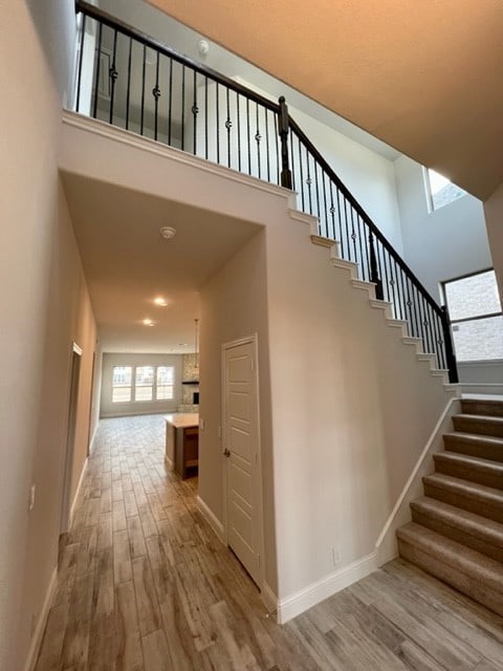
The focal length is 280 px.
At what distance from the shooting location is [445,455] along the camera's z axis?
3.18 metres

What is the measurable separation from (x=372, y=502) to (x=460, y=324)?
4166 mm

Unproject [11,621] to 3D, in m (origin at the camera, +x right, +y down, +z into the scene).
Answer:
(-1.07, 1.27, 1.26)

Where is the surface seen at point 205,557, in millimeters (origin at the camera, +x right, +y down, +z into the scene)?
(-451, 2193, 2814)

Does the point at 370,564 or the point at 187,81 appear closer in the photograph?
the point at 370,564

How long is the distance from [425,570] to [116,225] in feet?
13.4

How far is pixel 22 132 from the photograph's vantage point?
44.4 inches

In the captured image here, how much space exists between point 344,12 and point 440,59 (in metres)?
0.51

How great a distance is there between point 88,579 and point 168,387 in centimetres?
1145

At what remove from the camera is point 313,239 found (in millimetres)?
2697

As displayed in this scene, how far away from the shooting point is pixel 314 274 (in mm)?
2656

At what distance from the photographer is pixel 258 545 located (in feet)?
7.80

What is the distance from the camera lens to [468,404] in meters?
3.56

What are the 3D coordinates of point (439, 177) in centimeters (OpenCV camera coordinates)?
(391, -328, 592)

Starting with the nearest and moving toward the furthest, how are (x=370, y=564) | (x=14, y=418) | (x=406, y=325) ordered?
(x=14, y=418), (x=370, y=564), (x=406, y=325)

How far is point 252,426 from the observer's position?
8.31ft

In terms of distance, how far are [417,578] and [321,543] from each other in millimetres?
1000

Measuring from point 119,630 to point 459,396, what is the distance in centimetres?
418

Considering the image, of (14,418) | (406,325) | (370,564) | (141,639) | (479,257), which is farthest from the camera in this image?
(479,257)

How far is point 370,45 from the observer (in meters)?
1.24

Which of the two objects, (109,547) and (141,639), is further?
(109,547)

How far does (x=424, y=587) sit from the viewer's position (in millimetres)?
2379
